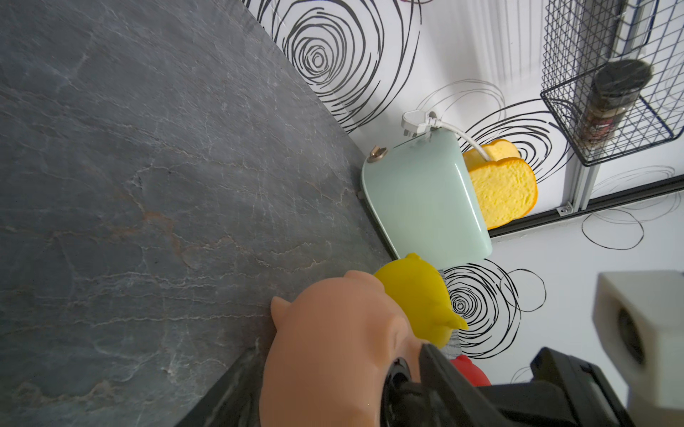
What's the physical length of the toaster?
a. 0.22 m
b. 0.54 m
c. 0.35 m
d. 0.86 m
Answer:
a. 0.22 m
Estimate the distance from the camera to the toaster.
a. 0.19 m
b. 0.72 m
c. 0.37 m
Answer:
c. 0.37 m
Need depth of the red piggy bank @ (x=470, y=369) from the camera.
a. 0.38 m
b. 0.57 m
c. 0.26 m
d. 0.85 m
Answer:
a. 0.38 m
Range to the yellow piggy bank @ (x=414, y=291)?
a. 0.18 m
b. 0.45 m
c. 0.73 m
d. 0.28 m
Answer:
d. 0.28 m
